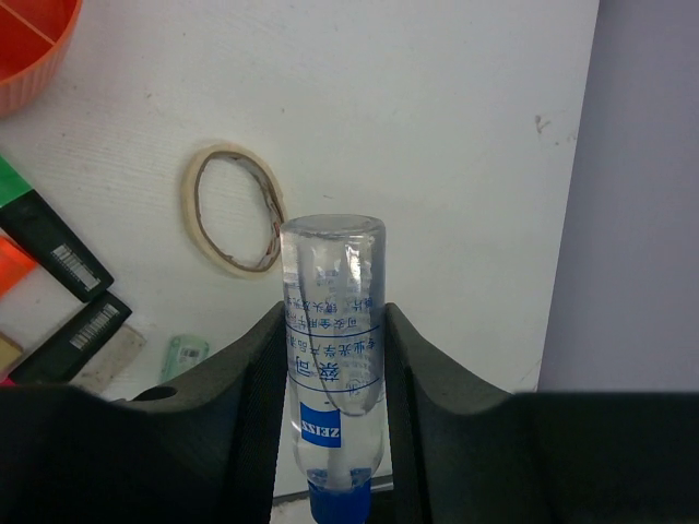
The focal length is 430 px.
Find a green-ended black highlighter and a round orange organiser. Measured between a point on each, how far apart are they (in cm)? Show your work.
Green-ended black highlighter: at (30, 221), depth ≈ 24.9 cm
Round orange organiser: at (37, 27), depth ≈ 19.0 cm
Gap in the image plane ≈ 9.5 cm
Depth gap = 24.9 - 19.0 = 5.9 cm
Straight-line distance = sqrt(gap in the image plane^2 + depth gap^2) = sqrt(9.5^2 + 5.9^2) = 11.2 cm
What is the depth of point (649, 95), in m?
0.589
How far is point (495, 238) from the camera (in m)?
0.531
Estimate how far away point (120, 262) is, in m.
0.292
